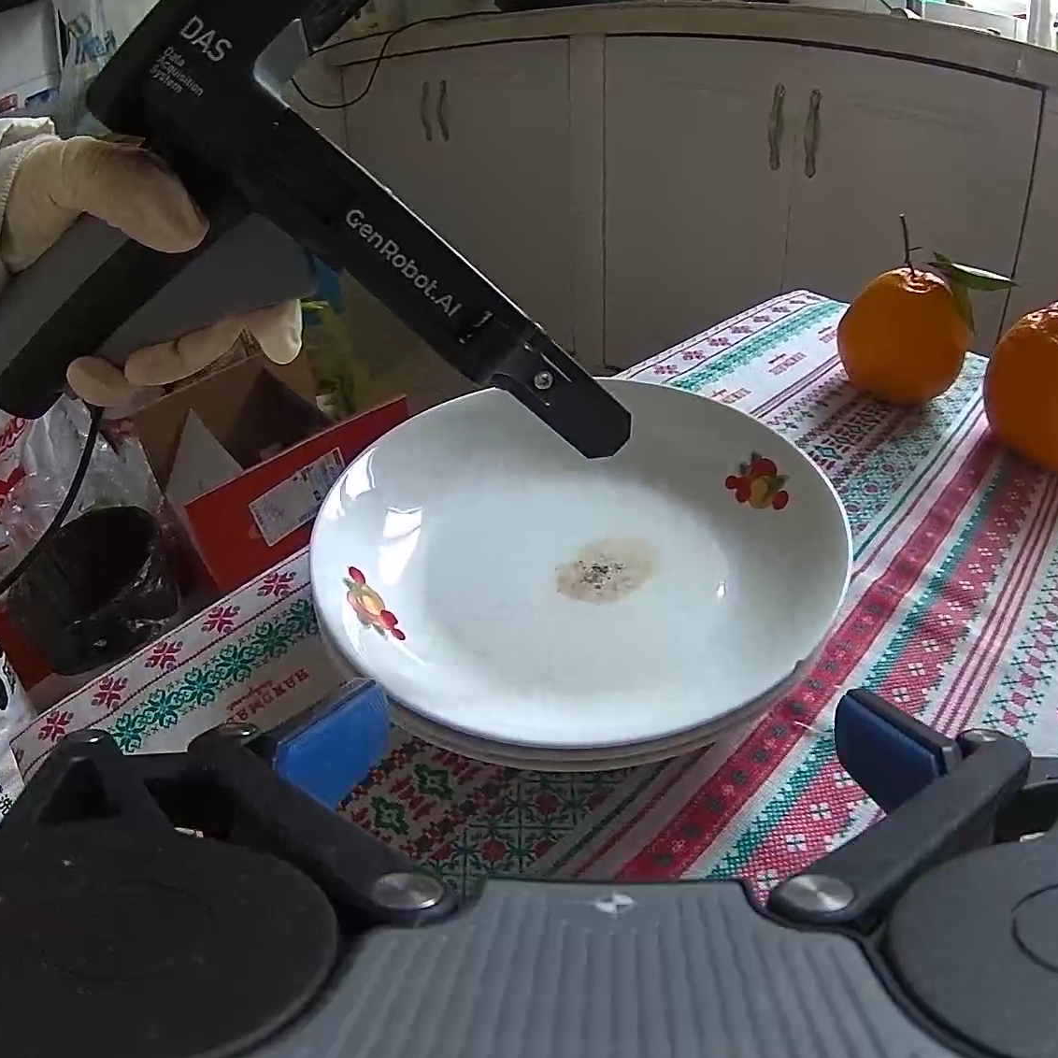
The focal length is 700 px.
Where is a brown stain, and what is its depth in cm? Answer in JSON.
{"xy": [608, 568], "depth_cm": 25.3}
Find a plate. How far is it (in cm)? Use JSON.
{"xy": [525, 594], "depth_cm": 24.2}
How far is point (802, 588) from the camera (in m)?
0.221
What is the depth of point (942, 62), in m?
0.729
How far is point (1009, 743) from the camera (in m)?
0.088
